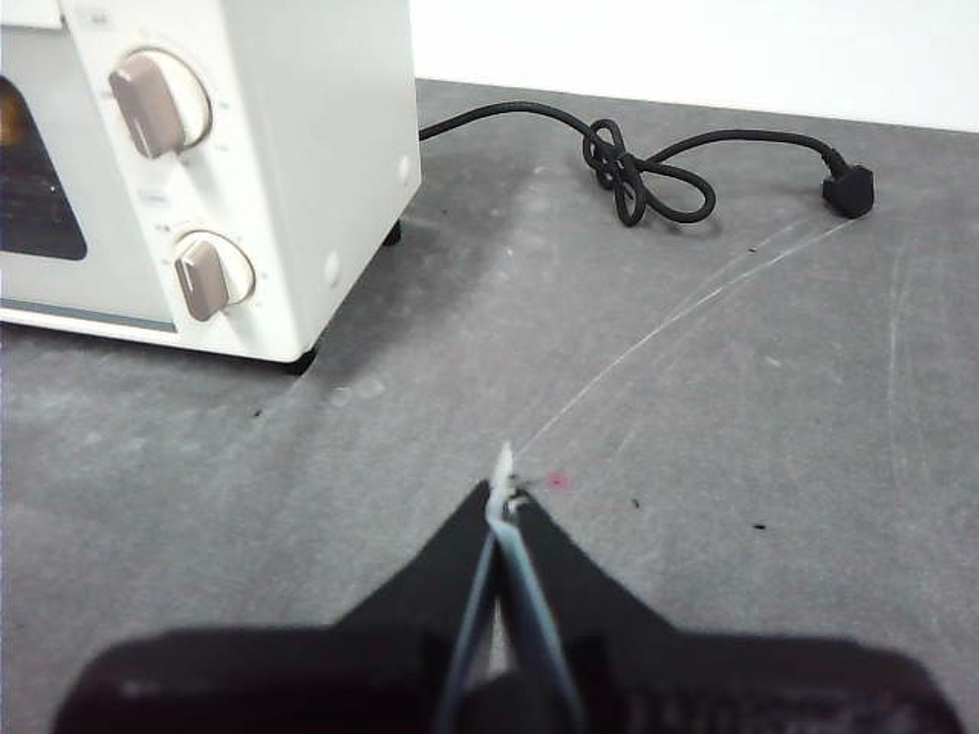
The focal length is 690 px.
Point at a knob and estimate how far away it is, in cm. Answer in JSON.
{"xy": [161, 98], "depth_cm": 25.0}
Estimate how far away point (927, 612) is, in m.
0.27
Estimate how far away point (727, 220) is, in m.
0.51
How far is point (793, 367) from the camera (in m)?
0.38
